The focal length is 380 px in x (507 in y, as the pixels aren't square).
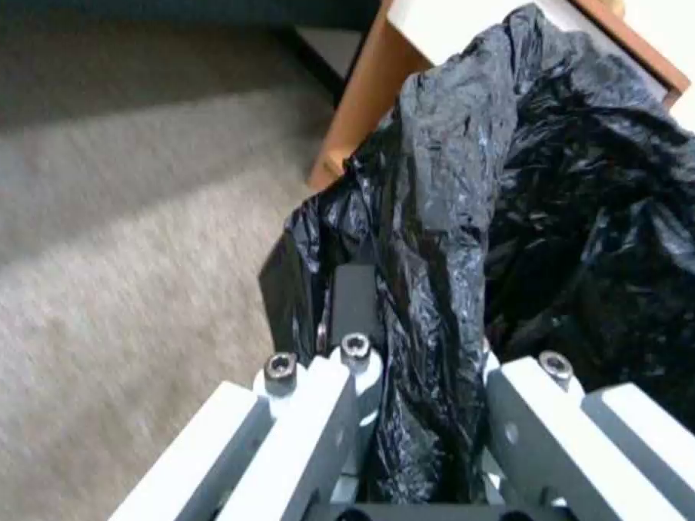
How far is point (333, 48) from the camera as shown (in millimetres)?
1067

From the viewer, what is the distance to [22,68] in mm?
519

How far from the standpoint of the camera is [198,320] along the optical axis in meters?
0.456

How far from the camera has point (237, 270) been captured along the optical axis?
0.533 metres

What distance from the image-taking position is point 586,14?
0.482m

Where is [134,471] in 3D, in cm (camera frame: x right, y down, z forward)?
(-19.2, 14.3, 34.1)

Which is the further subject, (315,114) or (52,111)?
(315,114)

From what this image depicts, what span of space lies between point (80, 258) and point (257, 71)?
597mm

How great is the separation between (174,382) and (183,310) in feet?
0.240

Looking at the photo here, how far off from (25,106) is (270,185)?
339mm

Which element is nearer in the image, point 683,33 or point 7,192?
point 7,192

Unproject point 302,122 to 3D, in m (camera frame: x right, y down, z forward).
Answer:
(-0.105, -0.240, 0.874)

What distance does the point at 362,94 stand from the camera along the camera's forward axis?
0.685 metres

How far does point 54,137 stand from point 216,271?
0.239 metres

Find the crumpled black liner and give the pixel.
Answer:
(449, 237)

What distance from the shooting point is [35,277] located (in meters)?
0.377

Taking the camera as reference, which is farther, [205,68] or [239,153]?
[205,68]

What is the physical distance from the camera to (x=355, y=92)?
66.6 centimetres
